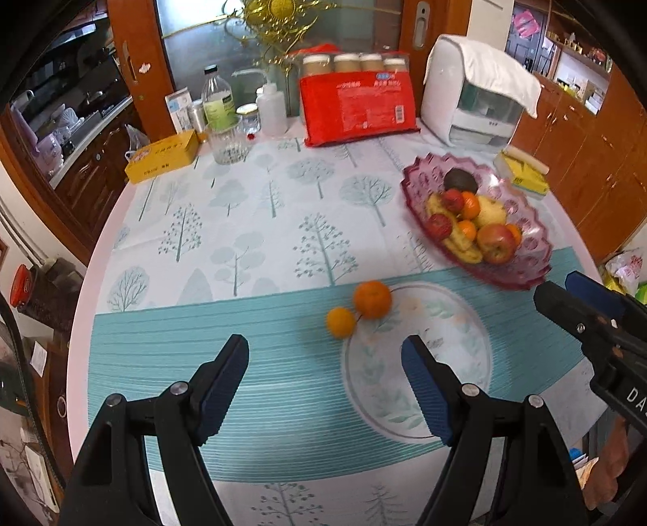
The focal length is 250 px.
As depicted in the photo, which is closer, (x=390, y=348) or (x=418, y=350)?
(x=418, y=350)

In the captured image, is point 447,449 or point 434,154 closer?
point 447,449

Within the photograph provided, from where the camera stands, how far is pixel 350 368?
0.26 m

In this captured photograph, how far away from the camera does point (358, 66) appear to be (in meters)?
0.38

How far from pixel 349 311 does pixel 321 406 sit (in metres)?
0.11

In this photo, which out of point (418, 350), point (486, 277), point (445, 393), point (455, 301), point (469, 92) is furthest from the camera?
point (469, 92)

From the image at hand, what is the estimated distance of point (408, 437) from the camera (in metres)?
0.22

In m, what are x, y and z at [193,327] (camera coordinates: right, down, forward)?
(-0.165, 0.069, 0.286)

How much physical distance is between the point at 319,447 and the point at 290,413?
0.164ft

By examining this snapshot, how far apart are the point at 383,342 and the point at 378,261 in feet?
0.37

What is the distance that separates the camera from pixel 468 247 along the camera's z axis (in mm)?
300

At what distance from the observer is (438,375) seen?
0.262 feet

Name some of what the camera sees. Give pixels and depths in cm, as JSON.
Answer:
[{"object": "fruit bowl", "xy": [530, 275], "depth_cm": 25.6}]

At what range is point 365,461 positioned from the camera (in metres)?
0.21

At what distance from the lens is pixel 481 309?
0.972 ft

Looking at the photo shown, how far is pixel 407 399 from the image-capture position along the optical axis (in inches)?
9.58

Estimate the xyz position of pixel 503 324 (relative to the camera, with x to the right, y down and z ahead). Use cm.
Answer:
(26.1, 7.2, 28.3)

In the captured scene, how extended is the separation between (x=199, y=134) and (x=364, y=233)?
487mm
